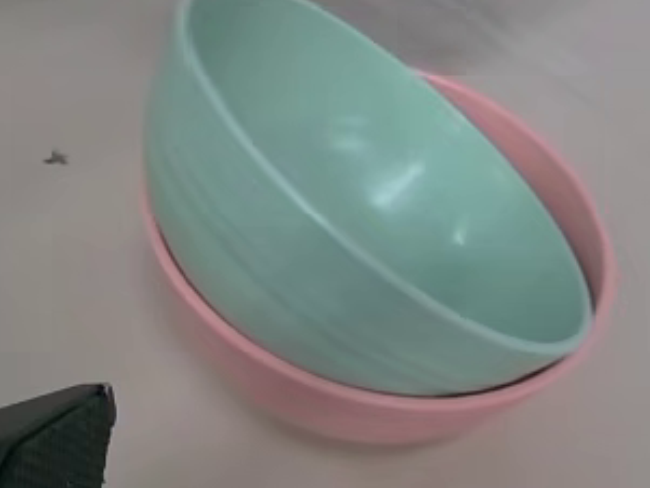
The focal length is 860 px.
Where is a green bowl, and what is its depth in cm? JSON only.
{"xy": [335, 165], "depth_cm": 26.7}
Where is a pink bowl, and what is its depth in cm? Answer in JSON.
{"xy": [331, 409], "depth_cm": 20.4}
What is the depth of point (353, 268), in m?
0.174
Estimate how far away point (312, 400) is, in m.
0.204
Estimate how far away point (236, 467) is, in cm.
22.5
